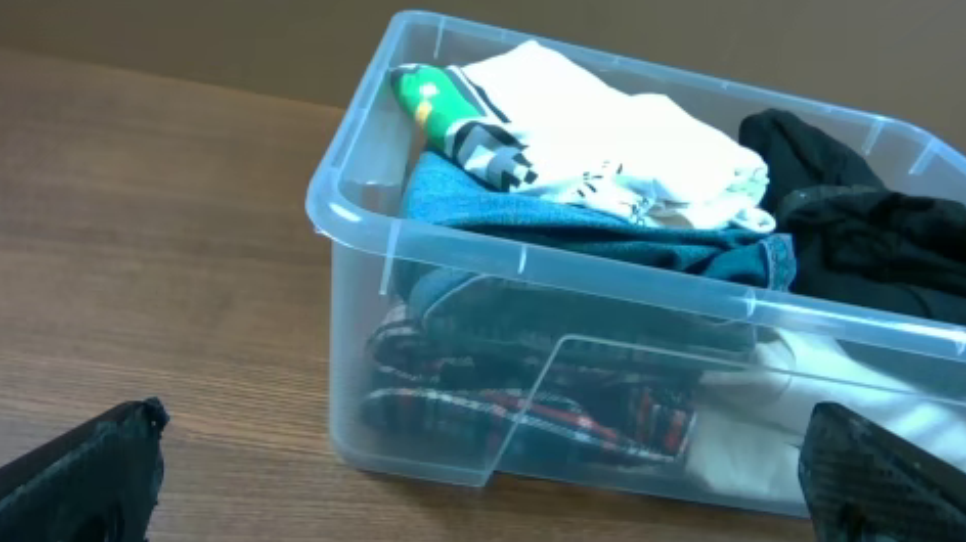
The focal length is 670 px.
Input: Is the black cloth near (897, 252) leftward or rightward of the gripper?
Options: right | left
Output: right
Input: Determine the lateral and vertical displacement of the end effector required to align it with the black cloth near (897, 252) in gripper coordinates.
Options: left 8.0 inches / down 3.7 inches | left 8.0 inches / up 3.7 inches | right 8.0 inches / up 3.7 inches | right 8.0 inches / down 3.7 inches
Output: right 8.0 inches / down 3.7 inches
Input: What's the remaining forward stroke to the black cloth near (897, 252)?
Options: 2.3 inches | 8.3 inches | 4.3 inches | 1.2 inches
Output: 8.3 inches
